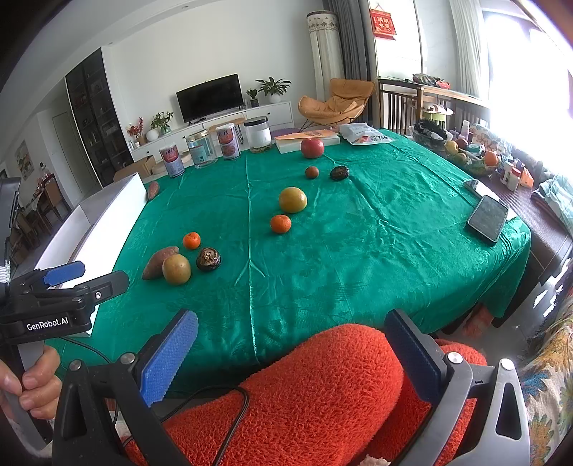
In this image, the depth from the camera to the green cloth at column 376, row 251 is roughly 32 centimetres.
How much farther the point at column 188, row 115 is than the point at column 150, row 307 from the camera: 212 centimetres.
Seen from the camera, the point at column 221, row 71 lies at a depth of 213 centimetres.
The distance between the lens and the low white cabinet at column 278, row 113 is 256 centimetres.
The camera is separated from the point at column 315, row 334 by 24 centimetres.
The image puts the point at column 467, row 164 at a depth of 57 centimetres.
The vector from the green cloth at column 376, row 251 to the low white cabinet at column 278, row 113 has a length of 288 centimetres.
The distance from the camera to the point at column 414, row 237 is 33 centimetres.
